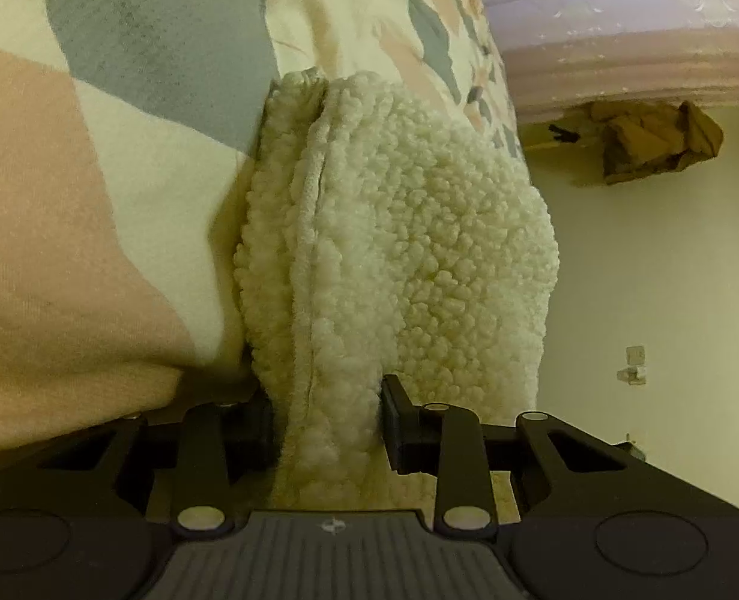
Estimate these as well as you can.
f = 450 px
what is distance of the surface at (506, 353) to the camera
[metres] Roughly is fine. Approx. 0.13 m
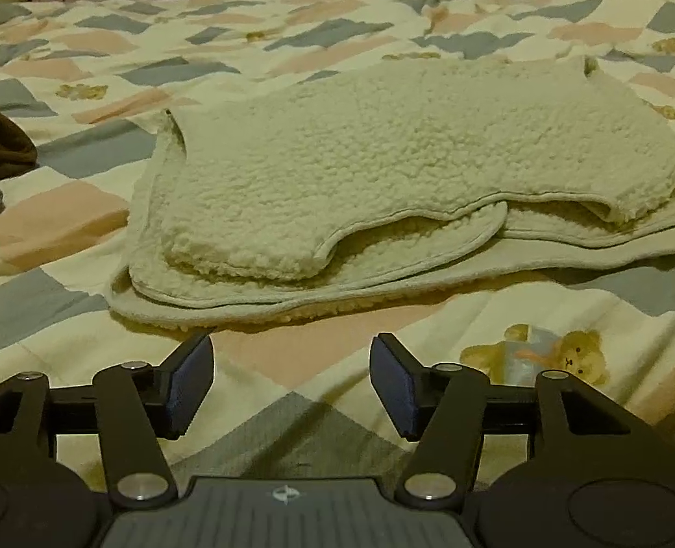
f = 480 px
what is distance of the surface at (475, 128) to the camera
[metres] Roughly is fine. Approx. 0.34 m
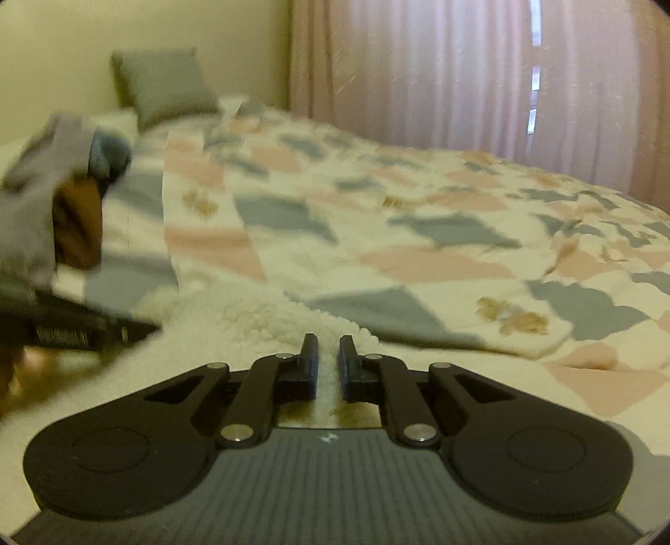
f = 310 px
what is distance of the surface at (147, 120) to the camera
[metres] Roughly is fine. Approx. 0.89 m
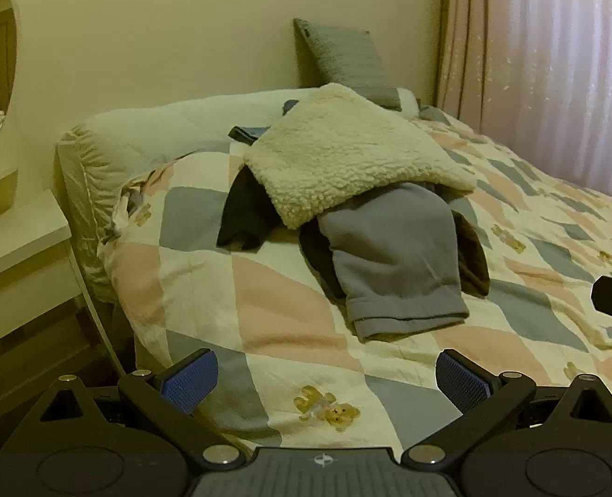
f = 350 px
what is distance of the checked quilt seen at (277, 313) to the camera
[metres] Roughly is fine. Approx. 0.42 m
